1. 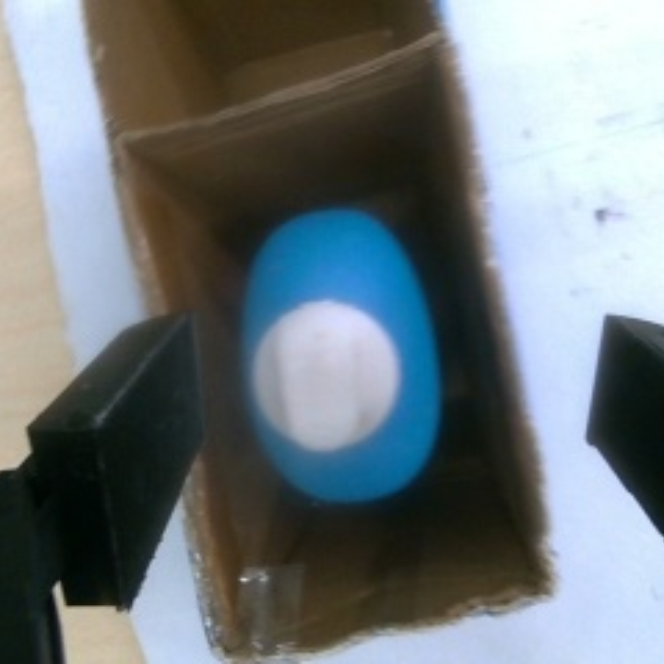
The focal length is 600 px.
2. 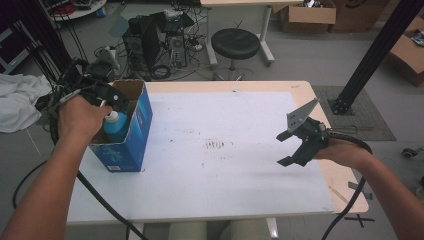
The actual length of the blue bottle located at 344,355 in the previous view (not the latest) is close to 8.0 centimetres.
